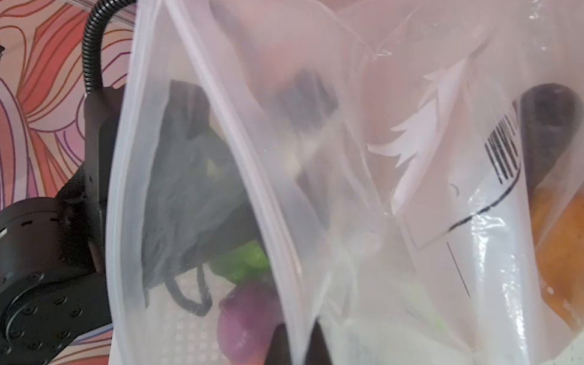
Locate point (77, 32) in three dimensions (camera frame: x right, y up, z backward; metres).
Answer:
(-0.421, 0.278, -0.767)

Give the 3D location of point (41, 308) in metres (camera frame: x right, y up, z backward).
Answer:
(-0.127, -0.058, -0.220)

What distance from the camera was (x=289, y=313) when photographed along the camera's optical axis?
0.079 meters

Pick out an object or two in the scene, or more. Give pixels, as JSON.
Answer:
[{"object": "zipper strip", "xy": [232, 125]}, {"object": "cucumber", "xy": [550, 122]}]

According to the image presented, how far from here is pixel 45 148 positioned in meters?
0.730

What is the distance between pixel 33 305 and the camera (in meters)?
0.217

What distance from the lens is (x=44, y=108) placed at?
0.730m

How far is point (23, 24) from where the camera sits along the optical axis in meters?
0.707

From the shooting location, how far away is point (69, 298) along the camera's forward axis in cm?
22.6

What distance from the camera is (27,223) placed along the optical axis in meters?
0.237

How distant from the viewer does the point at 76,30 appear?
765mm

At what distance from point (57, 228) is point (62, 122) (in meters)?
0.603
